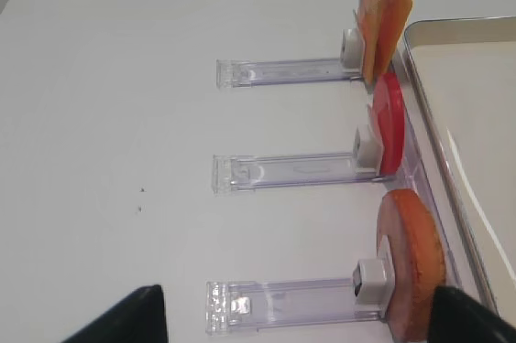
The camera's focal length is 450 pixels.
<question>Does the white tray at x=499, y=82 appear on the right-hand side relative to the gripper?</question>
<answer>yep</answer>
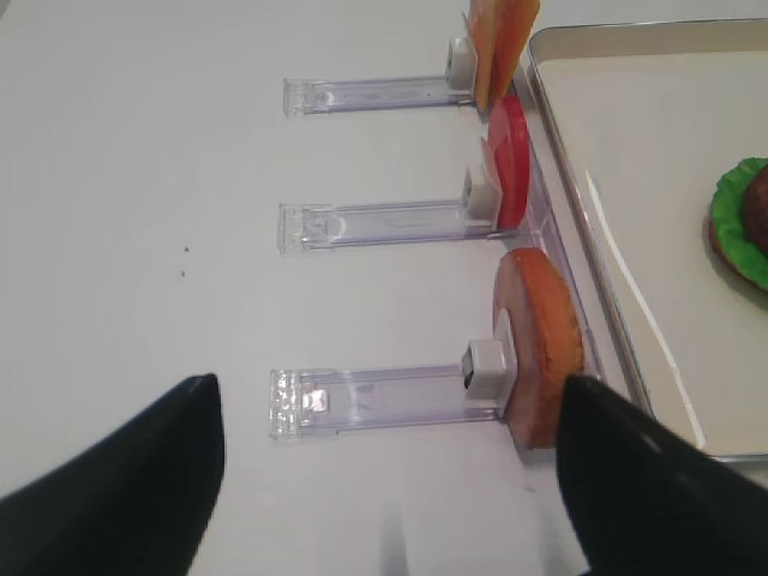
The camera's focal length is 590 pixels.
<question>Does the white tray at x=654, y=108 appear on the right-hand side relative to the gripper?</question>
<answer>yep</answer>
